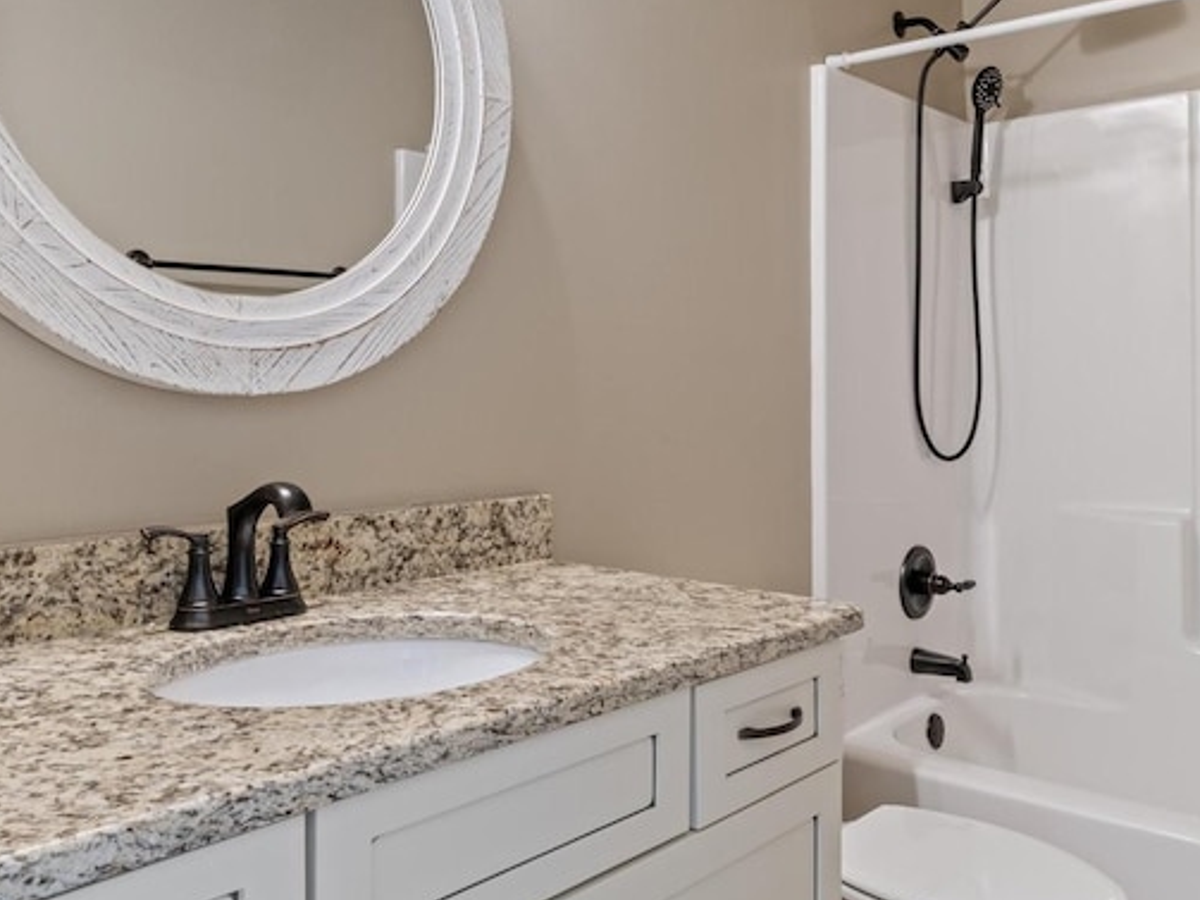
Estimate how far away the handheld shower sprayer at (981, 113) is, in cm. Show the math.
Endpoints: (991, 66), (964, 203)
Physical size ~ 33.3 cm
Apparent size = sqrt((991 - 964)**2 + (203 - 66)**2) = 140 px
Focal length ~ 1140 px
Distance = focal length * physical size / apparent size = 1140 * 33.3 / 140 = 271.2 cm
